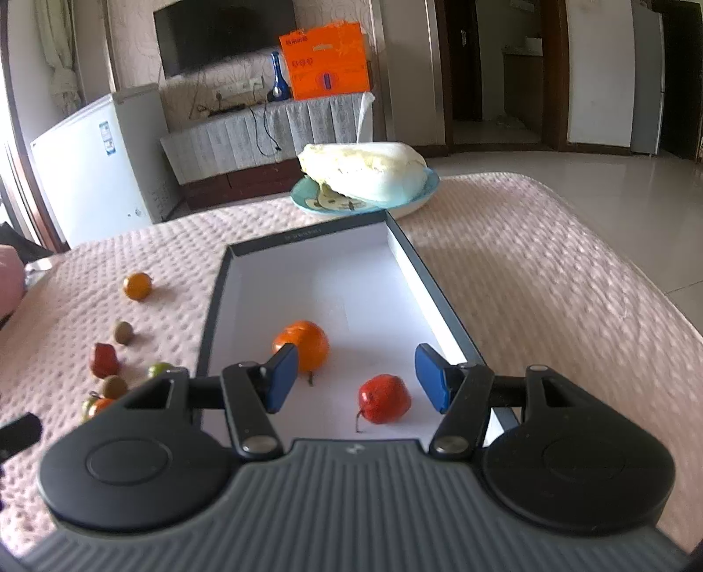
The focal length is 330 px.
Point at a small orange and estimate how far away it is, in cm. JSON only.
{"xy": [311, 340], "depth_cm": 21.5}
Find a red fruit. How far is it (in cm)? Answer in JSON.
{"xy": [384, 396], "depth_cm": 17.5}
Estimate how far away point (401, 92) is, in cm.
180.3
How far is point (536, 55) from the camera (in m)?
2.00
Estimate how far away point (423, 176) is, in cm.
40.2
